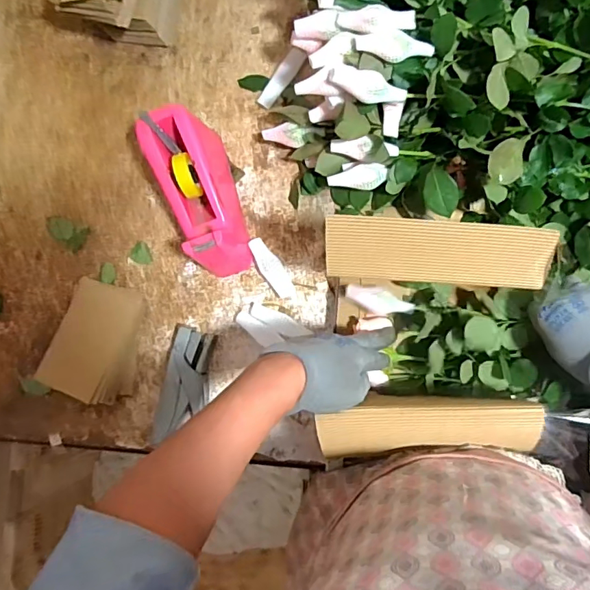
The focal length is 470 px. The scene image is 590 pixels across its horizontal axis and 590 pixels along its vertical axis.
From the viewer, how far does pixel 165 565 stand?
34.6cm

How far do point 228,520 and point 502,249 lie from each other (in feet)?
3.612

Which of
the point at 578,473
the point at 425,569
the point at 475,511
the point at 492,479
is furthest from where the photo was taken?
the point at 578,473

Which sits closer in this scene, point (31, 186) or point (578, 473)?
point (578, 473)

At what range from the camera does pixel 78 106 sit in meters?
0.706

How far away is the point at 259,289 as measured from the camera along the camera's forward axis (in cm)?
64.5

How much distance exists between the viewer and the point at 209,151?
60.6 centimetres

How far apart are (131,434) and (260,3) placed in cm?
62.0

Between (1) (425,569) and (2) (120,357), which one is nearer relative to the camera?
(1) (425,569)

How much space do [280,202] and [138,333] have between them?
25.6 centimetres

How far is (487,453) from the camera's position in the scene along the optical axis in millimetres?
434

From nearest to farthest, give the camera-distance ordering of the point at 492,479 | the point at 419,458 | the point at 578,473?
the point at 492,479 → the point at 419,458 → the point at 578,473

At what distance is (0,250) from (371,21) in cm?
57.8

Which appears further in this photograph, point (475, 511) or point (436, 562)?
point (475, 511)

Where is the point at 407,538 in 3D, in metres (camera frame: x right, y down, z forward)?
(0.074, 0.156, 0.309)

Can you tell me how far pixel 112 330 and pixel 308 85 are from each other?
15.53 inches

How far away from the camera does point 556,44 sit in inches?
17.07

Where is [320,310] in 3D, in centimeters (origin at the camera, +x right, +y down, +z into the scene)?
(3.7, 1.9, 62.9)

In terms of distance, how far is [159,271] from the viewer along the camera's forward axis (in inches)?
26.31

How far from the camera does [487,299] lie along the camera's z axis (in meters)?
0.539

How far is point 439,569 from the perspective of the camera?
272 mm

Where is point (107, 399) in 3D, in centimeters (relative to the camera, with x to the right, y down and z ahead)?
(-23.0, 12.8, 64.0)

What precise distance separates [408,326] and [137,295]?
0.360 m
